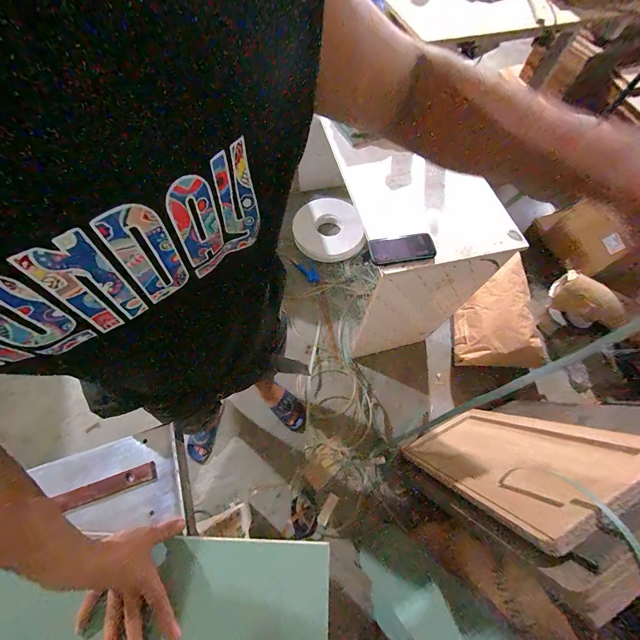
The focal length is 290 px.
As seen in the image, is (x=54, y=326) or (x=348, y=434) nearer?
(x=54, y=326)

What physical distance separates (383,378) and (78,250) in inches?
54.31

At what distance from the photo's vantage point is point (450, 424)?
1249 mm

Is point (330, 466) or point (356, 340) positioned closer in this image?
point (330, 466)

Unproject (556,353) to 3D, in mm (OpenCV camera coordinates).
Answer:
(1109, 159, 1379)

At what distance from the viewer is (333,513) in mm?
1164

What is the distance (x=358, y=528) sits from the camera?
3.670 ft

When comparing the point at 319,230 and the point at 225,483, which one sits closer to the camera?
the point at 225,483

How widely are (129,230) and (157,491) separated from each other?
495 mm

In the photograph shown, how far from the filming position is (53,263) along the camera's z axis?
0.18 metres

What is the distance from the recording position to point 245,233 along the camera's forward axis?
293mm

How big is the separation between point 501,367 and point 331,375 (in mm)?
763

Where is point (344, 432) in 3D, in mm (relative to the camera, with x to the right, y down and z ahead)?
(110, 498, 1305)

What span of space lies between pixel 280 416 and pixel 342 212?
1.22 meters

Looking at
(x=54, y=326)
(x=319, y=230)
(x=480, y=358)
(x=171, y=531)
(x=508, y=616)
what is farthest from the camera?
(x=319, y=230)

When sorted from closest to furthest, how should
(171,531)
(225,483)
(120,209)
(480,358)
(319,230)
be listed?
(120,209), (171,531), (225,483), (480,358), (319,230)

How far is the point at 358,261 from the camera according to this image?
5.623 ft

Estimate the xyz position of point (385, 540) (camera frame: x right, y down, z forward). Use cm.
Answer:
(23.3, 78.9, 105.1)

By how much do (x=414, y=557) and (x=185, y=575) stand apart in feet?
2.68

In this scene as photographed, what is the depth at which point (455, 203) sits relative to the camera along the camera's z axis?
0.88 metres

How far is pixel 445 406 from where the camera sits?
1.38 m

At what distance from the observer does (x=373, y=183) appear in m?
0.91

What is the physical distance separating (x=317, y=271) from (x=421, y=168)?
2.953 ft
